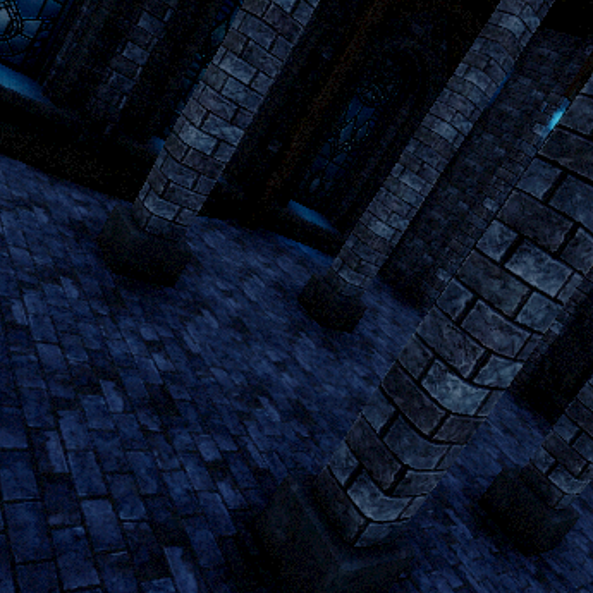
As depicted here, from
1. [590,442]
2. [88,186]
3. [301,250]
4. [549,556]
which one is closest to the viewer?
[590,442]

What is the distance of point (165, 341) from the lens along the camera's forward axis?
5.41m

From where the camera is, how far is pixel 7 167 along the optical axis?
23.3 feet

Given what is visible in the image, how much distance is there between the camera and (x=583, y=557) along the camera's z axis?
591 centimetres

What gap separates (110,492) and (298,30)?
14.8 feet

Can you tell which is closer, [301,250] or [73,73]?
[73,73]

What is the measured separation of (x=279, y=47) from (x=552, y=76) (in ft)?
28.4

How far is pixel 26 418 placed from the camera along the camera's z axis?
12.2ft

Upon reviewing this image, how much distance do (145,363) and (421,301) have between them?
8860mm

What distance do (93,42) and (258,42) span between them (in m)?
3.67

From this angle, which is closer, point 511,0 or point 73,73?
point 511,0

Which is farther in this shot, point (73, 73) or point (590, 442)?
point (73, 73)

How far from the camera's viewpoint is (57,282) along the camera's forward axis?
5345 mm

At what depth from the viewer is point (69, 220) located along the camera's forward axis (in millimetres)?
6685

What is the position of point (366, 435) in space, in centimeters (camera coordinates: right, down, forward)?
(45, 82, 331)

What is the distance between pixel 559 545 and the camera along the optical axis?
5868 millimetres

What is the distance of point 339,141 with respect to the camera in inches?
455

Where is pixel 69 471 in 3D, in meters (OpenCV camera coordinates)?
(-1.28, 1.01, 3.52)

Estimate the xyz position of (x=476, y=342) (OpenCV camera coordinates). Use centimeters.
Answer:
(100, 25, 289)

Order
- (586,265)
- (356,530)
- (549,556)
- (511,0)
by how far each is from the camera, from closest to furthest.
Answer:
1. (586,265)
2. (356,530)
3. (549,556)
4. (511,0)

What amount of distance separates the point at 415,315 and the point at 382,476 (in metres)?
9.11

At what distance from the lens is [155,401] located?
14.8ft

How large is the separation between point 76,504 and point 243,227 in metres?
7.67
